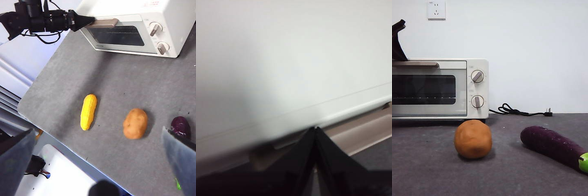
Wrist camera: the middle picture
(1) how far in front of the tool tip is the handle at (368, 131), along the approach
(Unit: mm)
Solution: 30 mm along the approach axis.
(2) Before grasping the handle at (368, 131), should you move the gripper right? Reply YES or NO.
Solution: YES
